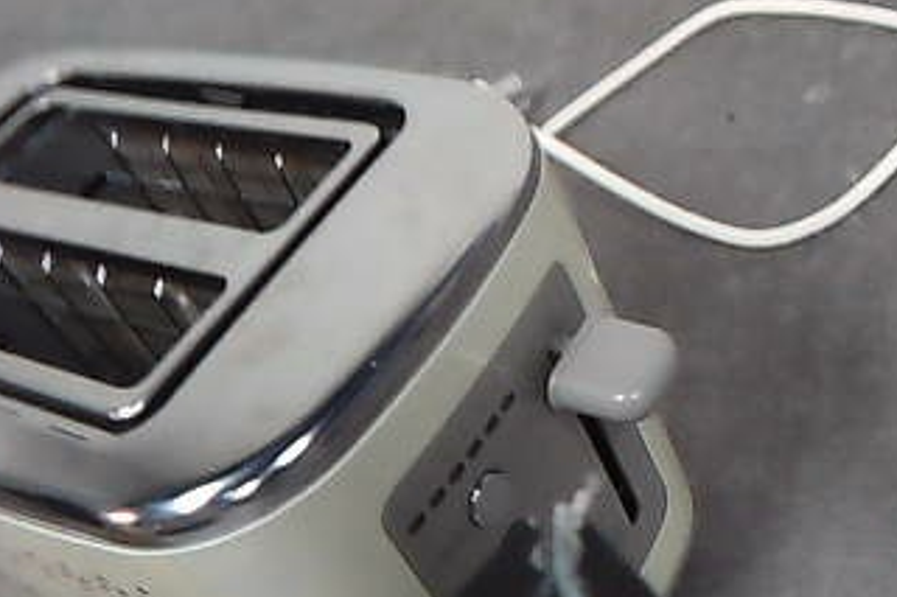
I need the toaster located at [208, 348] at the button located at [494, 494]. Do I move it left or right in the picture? Right.
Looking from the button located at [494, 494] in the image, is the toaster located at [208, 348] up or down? Up.
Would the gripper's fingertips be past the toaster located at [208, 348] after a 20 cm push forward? Yes.
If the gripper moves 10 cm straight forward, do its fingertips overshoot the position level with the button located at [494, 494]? No.
